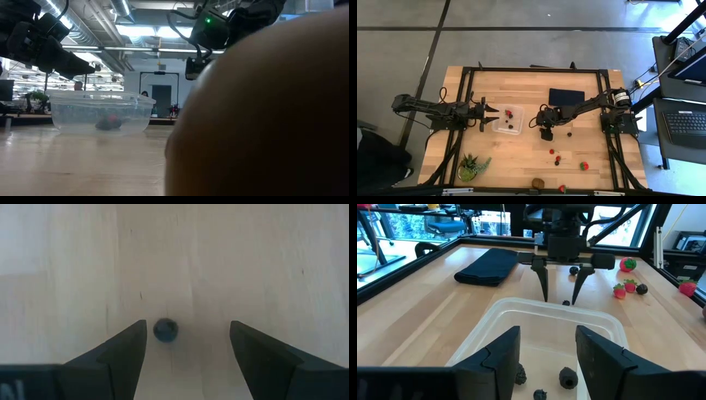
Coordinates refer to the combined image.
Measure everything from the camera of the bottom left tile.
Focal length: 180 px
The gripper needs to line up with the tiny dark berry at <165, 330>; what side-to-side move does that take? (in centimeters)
Probably 1.6 centimeters left.
